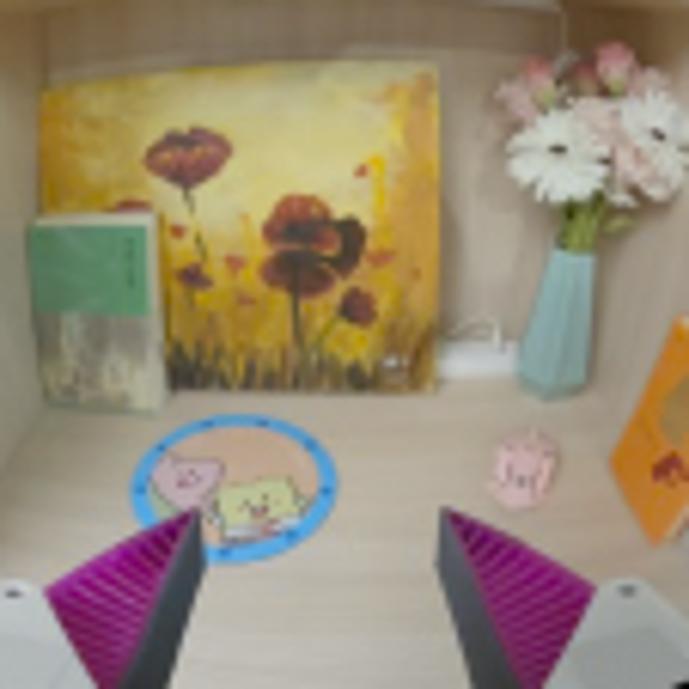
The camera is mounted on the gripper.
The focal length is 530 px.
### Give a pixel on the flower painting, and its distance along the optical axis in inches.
[271, 222], 23.6 inches

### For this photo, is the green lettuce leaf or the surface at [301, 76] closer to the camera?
not in the image

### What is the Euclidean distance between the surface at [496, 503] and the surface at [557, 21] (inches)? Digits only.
22.6

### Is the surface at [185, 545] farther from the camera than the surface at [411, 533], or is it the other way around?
surface at [411, 533]

